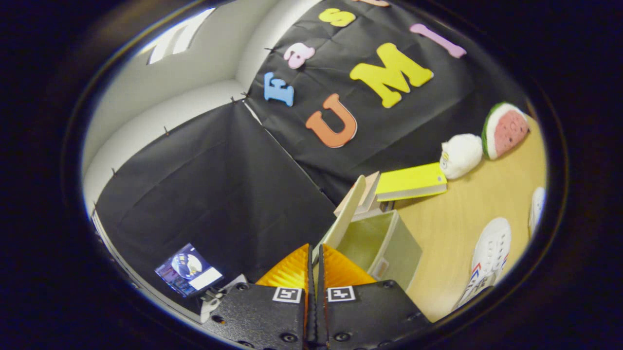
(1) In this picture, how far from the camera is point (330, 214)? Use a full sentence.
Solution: Point (330, 214) has a depth from the camera of 1136 millimetres.
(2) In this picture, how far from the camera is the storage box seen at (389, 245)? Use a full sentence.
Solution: The storage box seen at (389, 245) has a depth from the camera of 210 millimetres.
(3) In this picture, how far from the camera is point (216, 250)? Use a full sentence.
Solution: Point (216, 250) has a depth from the camera of 788 millimetres.
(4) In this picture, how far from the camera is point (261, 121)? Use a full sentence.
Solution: Point (261, 121) has a depth from the camera of 1226 millimetres.
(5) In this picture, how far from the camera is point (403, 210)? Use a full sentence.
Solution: Point (403, 210) has a depth from the camera of 489 millimetres.
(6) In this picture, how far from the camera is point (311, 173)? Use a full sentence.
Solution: Point (311, 173) has a depth from the camera of 1170 millimetres.
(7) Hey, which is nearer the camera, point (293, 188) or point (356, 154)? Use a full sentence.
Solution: Depth-wise, of point (293, 188) and point (356, 154), the nearer is point (356, 154).
